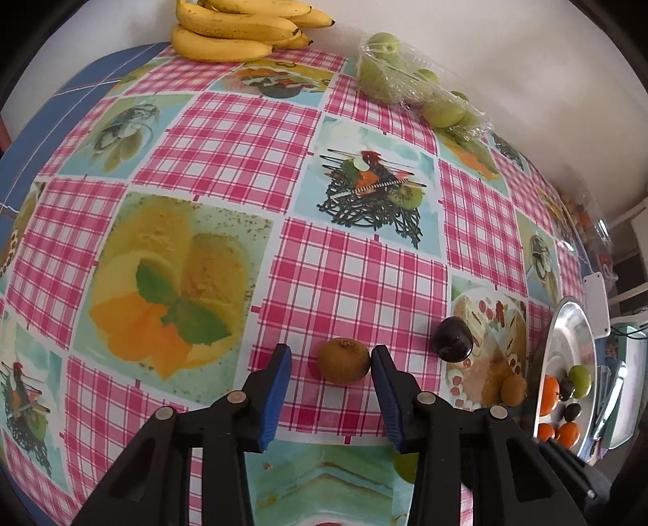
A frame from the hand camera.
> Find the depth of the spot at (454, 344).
Close to 0.136 meters.
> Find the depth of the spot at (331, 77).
Close to 0.226 meters.
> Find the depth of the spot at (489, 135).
Close to 0.297 meters.
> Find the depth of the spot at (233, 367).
Close to 0.120 meters.
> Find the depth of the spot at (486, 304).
Close to 0.179 meters.
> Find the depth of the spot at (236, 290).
Close to 0.132 meters.
